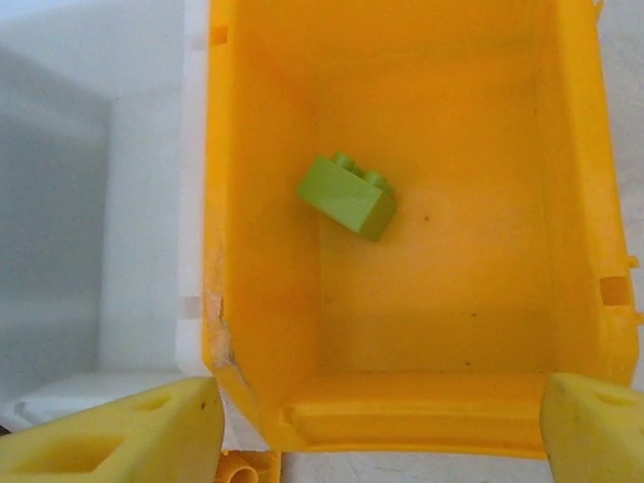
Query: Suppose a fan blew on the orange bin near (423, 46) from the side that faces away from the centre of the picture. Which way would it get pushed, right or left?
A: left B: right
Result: A
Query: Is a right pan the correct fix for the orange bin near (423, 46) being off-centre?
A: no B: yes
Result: B
